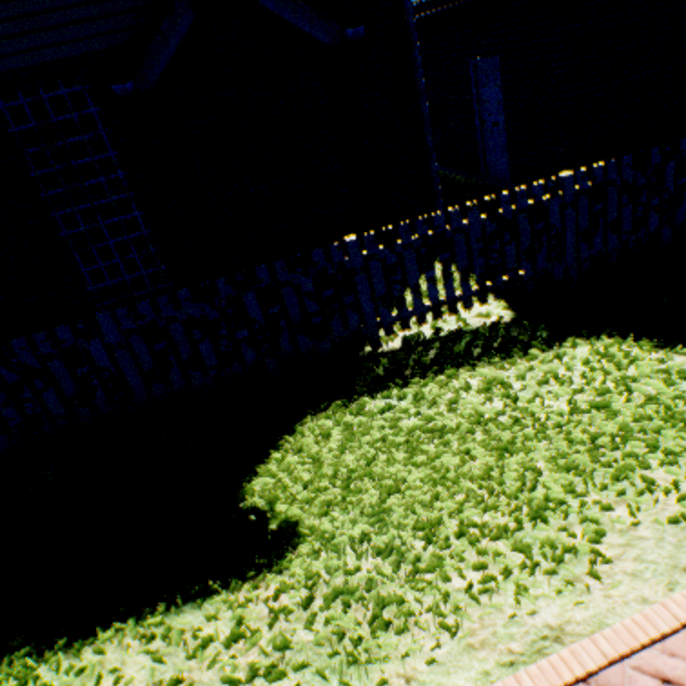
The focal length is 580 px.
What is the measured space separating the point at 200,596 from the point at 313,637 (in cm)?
94

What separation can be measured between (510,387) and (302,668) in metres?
3.30

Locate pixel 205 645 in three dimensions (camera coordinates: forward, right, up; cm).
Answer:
(366, -88, -198)

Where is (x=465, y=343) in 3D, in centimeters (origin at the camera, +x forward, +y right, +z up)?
(662, 143, -5)

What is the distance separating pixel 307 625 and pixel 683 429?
11.0ft

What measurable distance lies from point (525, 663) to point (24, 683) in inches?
125

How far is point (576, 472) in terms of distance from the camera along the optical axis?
428 cm

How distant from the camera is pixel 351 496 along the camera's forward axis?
4398 mm

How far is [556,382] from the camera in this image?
18.1 ft

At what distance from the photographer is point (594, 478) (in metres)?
4.19

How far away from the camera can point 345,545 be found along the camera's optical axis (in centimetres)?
412

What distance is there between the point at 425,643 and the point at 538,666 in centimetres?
68

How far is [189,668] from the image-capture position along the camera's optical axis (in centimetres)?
352

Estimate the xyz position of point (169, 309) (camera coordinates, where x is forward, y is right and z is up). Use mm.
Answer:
(6174, -1751, 299)

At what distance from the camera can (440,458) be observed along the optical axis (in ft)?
15.5

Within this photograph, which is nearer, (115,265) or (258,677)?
(258,677)

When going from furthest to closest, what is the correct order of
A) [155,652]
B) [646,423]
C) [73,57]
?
[73,57] > [646,423] > [155,652]

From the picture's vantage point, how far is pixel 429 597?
3.61 metres

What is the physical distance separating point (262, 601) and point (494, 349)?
3.77 meters

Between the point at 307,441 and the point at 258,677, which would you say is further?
the point at 307,441

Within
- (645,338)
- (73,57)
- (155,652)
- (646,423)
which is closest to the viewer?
(155,652)

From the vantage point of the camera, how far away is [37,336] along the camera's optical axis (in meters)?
5.95

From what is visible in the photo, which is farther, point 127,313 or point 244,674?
point 127,313
